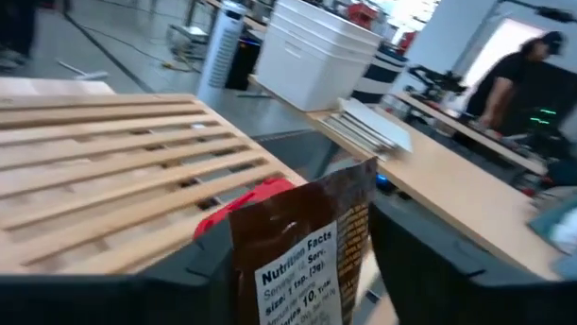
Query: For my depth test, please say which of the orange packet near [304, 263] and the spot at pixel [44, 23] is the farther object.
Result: the spot at pixel [44, 23]
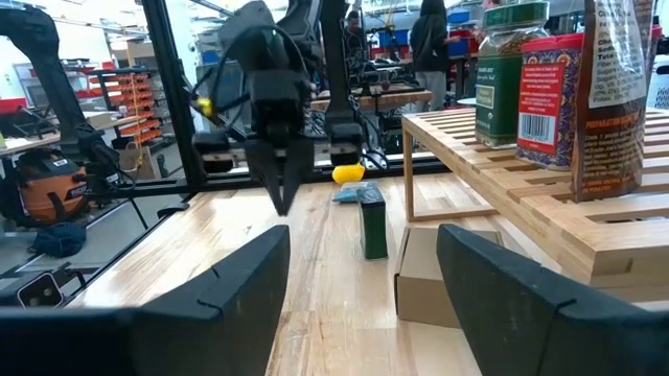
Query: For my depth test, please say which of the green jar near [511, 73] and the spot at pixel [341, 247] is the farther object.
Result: the spot at pixel [341, 247]
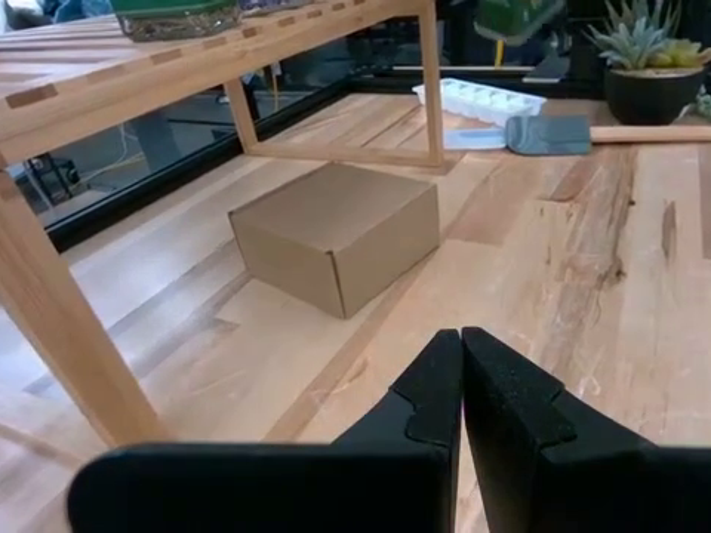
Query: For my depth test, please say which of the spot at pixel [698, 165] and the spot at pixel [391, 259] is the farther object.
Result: the spot at pixel [698, 165]
